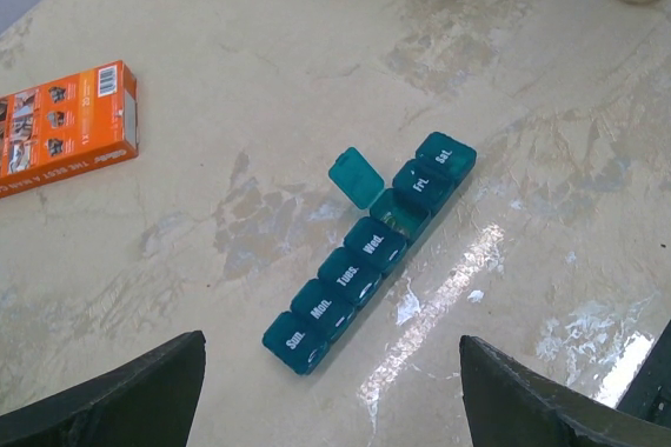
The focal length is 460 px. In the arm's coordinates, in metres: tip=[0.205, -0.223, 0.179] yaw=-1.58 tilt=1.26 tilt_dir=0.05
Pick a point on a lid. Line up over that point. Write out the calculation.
Lid: at (352, 172)
Going straight down, the gripper lands at: (390, 405)
Gap right in the image: about -0.015 m
Gap up in the image: about 0.152 m
Image right, in the arm's axes = (cos(yaw), sin(yaw)) = (cos(-1.58), sin(-1.58)) = (-0.009, -1.000)
Image up, in the arm's axes = (-sin(yaw), cos(yaw)) = (1.000, -0.009)
Move = gap right * image right + gap up * image up = -0.015 * (-0.009, -1.000) + 0.152 * (1.000, -0.009) = (0.152, 0.014) m
Goal = tip + move = (0.205, -0.223) + (0.152, 0.014) = (0.357, -0.209) m
Length of the move = sqrt(0.152^2 + 0.014^2) = 0.153 m
Lined up before the move (within 0.02 m)? 0.153 >= 0.02, so no
